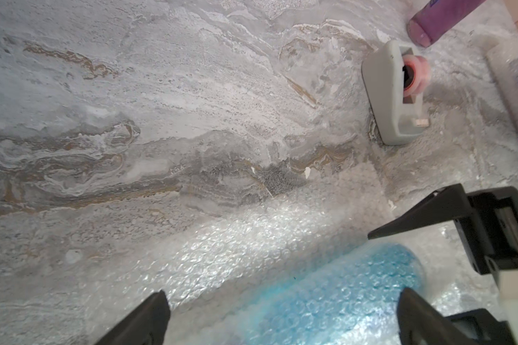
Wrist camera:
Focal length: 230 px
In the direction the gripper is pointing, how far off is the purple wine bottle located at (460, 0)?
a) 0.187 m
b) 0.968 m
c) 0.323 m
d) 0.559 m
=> c
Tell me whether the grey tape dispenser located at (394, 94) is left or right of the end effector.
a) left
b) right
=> b
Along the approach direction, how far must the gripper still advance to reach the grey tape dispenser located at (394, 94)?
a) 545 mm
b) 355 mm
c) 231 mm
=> c
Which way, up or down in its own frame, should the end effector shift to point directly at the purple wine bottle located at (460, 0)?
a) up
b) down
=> a
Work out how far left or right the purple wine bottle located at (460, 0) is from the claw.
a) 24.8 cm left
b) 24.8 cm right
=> b
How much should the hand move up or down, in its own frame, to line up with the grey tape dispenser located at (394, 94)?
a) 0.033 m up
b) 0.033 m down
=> a
